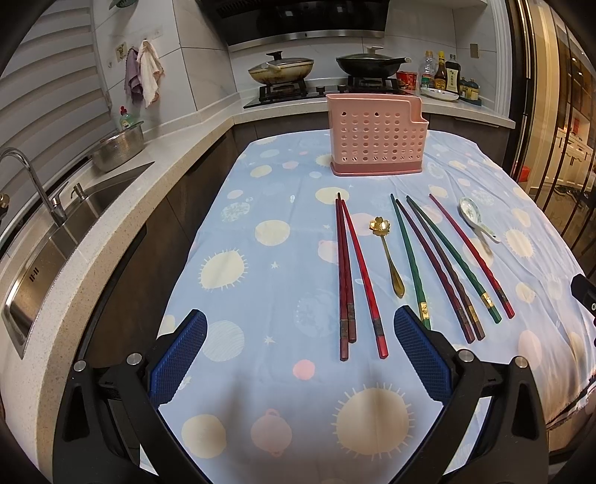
Give me the range from the camera to the spot at x=169, y=124. Around 77.7 cm.
Less than 21 cm from the camera: is that where the spot at x=168, y=272 is? True or false? False.
Between the spot at x=151, y=108 and the spot at x=362, y=366, which is nearer the lens? The spot at x=362, y=366.
